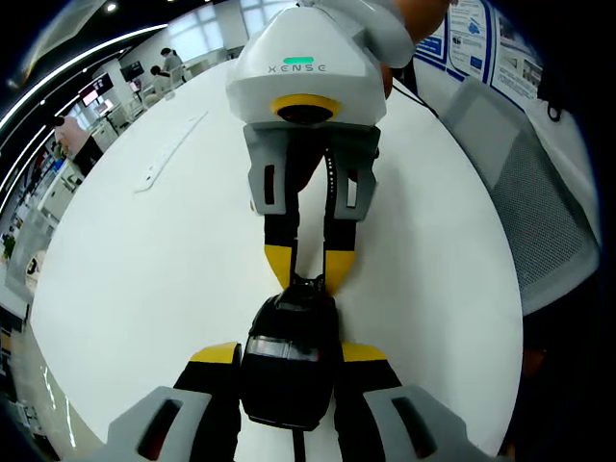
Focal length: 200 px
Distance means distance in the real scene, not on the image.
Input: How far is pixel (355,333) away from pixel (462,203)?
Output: Pixel (355,333) and pixel (462,203) are 22 cm apart.
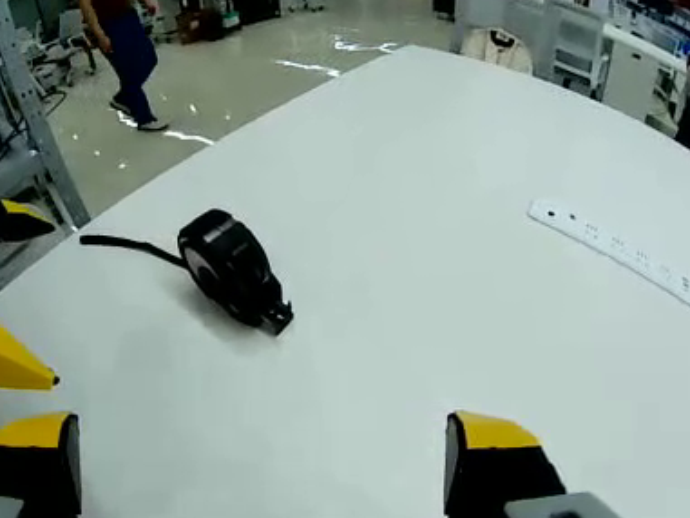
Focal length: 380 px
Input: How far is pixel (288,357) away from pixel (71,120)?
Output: Pixel (288,357) and pixel (71,120) are 340 cm apart.
